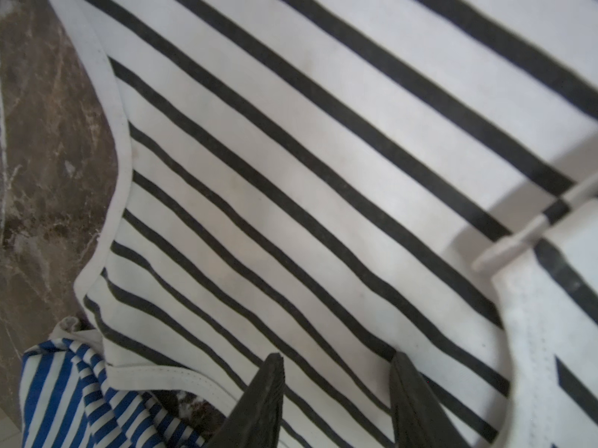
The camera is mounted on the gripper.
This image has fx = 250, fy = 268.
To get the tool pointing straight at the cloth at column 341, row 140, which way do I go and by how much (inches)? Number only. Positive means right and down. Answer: (0.1, -2.9)
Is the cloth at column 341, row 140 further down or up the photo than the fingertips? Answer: Up
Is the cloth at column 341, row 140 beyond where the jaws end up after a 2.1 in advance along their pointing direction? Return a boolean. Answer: False
